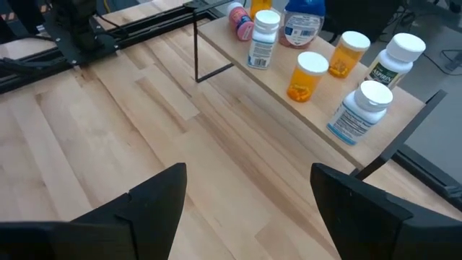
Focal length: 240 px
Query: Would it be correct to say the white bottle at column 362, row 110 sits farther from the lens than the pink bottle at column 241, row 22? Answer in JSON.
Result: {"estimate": "no"}
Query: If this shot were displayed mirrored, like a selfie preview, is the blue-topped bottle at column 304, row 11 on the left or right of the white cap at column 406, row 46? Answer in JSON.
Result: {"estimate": "right"}
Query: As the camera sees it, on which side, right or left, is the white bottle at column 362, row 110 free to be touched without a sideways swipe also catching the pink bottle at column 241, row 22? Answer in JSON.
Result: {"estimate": "right"}
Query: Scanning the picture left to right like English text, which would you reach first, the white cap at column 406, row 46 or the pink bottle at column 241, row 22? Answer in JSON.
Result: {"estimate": "the pink bottle"}
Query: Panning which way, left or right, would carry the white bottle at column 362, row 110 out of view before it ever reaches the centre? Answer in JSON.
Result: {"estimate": "left"}
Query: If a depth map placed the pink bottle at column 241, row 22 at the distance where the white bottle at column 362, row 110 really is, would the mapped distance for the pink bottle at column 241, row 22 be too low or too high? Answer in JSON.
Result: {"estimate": "too low"}
